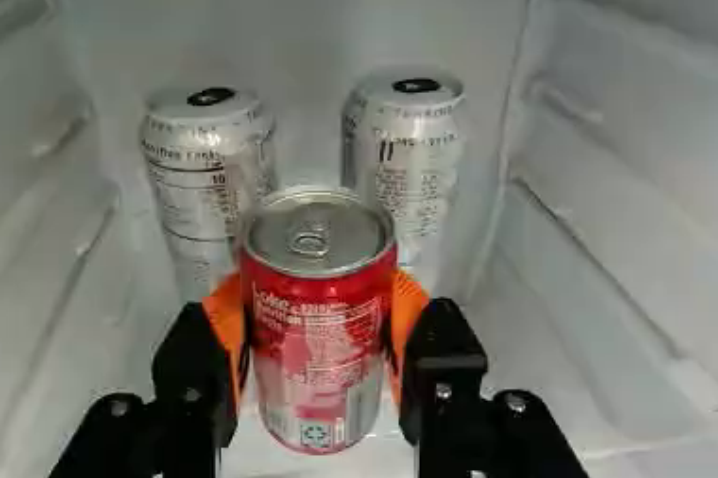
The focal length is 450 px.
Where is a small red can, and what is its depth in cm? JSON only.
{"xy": [320, 248], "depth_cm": 15.3}
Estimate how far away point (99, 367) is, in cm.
35.4
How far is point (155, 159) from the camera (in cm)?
20.3
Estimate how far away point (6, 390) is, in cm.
24.4
